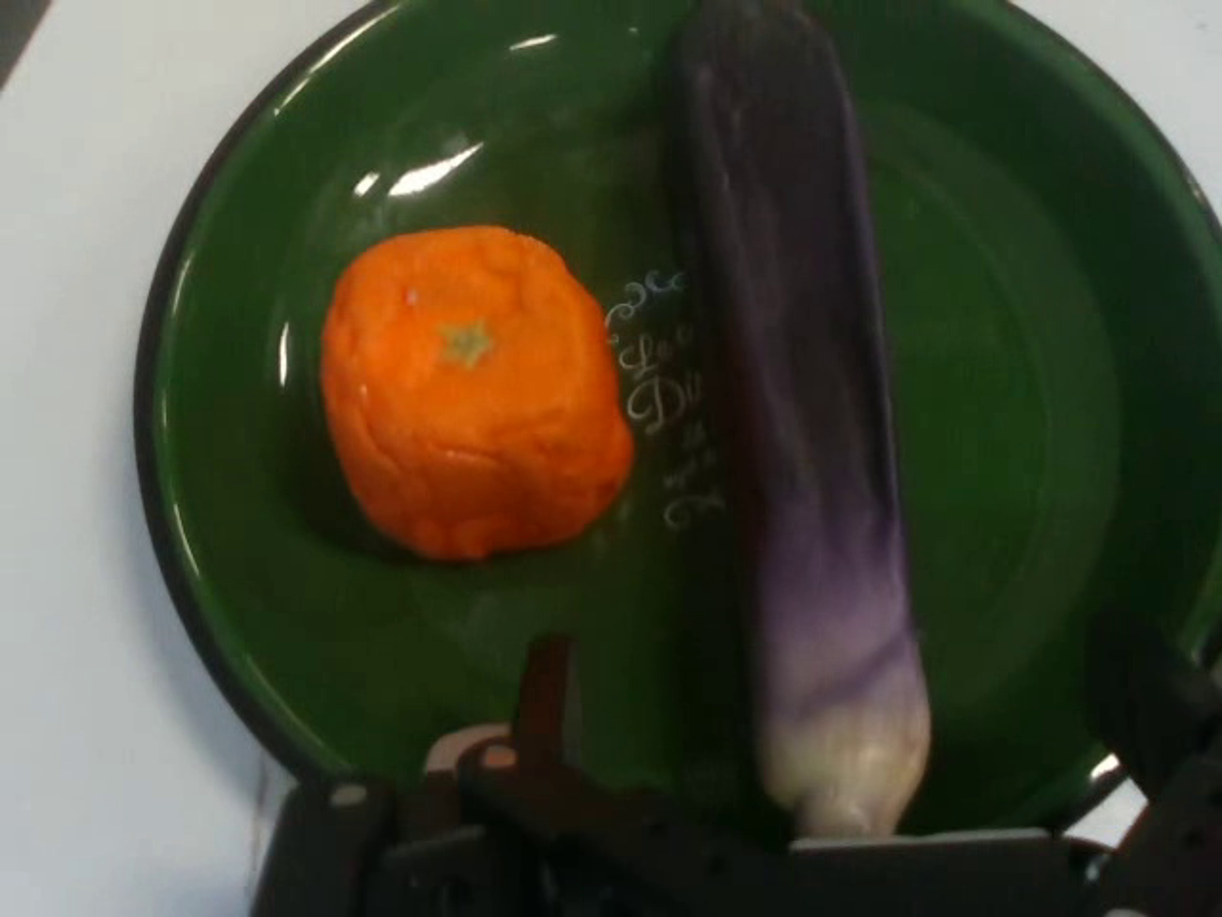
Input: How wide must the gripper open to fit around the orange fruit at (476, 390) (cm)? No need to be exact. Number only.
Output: 6
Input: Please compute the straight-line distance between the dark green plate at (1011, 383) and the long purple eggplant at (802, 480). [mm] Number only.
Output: 68
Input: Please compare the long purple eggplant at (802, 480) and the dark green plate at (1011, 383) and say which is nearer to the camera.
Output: long purple eggplant
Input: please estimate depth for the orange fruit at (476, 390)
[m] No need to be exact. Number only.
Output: 0.20
